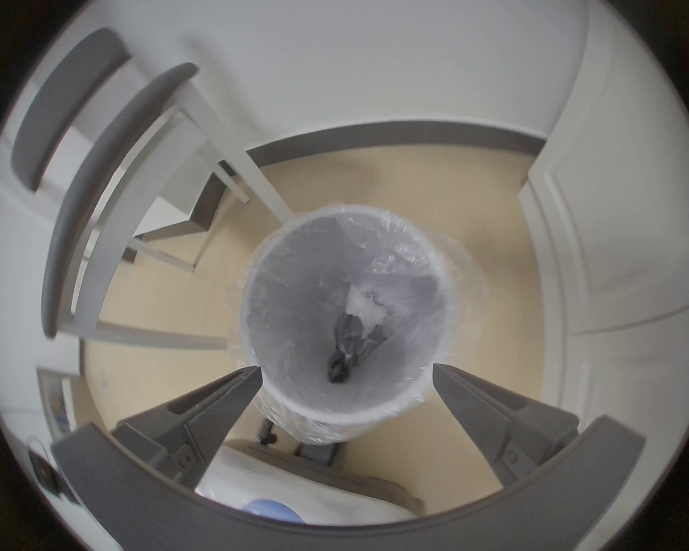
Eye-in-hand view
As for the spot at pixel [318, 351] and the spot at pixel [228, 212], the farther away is the spot at pixel [228, 212].
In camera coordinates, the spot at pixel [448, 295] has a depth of 16cm.
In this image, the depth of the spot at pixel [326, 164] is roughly 57cm.
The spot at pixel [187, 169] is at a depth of 48cm.
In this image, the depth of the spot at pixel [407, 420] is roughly 32cm.
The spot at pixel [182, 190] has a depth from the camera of 48cm.
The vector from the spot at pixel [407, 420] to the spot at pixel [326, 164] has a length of 76cm.
